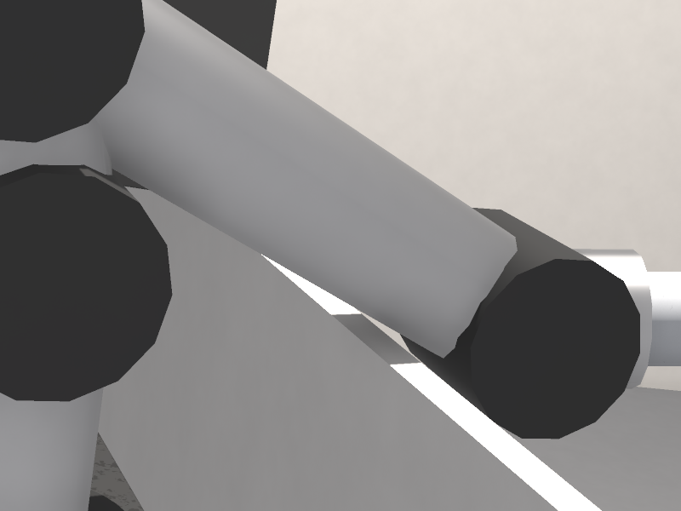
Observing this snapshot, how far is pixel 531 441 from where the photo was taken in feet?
12.750

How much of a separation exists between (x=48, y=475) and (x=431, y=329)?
220mm

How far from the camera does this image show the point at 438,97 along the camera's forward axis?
4.179m

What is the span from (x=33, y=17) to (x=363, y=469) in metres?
0.302

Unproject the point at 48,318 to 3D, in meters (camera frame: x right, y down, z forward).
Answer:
(-0.124, 0.027, 0.649)

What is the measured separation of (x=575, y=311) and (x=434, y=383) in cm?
10.5

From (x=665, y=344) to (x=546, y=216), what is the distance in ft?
11.503

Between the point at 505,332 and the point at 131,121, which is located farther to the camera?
the point at 505,332

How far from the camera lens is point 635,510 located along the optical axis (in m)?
3.531

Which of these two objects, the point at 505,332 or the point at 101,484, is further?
the point at 101,484

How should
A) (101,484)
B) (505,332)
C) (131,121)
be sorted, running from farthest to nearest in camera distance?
(101,484), (505,332), (131,121)

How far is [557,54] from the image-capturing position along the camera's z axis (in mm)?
4206

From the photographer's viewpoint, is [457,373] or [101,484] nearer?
[457,373]

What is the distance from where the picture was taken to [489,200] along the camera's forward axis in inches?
168.53

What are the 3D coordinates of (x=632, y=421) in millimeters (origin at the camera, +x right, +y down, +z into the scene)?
(804, 455, 4183)

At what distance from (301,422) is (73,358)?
235 millimetres

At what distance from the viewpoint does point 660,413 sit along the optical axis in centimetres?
429.2

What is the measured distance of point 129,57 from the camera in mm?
631

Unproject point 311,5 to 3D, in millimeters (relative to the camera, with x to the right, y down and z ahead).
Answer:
(-76, -665, 4053)

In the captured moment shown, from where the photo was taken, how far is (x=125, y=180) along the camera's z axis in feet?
3.455

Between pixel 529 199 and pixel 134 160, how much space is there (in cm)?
367.1

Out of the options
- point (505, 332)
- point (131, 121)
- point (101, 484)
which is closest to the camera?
point (131, 121)

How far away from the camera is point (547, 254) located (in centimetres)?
80.2
